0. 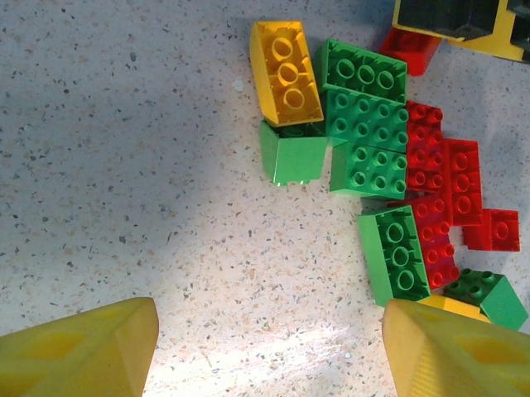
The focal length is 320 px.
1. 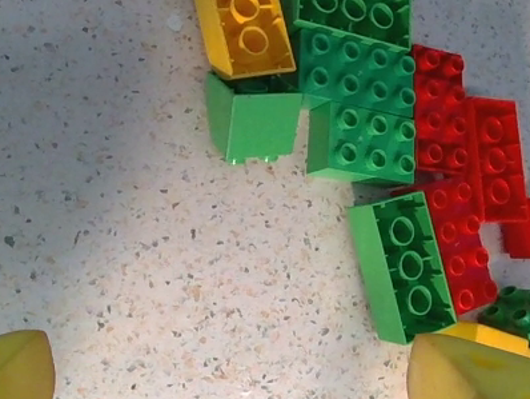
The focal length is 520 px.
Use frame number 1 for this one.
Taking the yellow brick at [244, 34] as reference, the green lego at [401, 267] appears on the right side in the photo.
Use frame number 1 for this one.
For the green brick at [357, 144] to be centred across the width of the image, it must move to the left.
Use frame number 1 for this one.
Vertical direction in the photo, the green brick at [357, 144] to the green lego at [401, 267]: down.
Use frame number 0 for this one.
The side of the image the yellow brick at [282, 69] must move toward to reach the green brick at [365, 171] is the right.
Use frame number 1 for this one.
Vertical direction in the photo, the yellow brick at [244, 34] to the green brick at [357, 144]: down.
